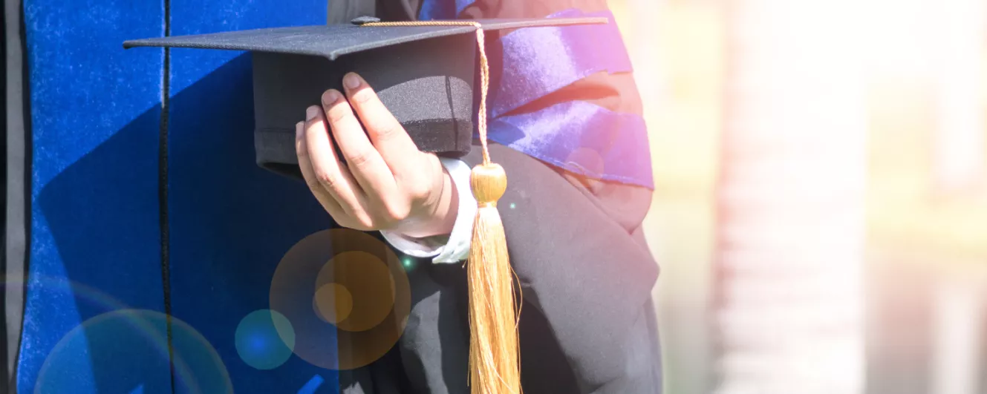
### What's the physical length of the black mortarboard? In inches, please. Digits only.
12.2

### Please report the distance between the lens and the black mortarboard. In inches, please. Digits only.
20.3

